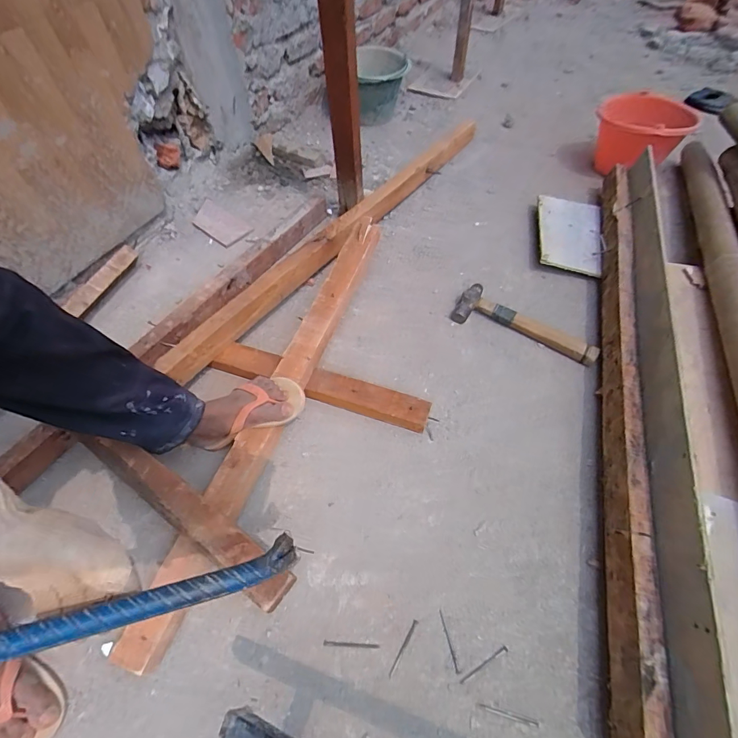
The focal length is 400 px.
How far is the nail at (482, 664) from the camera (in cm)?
55.7
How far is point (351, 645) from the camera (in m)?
0.574
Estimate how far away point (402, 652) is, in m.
0.565
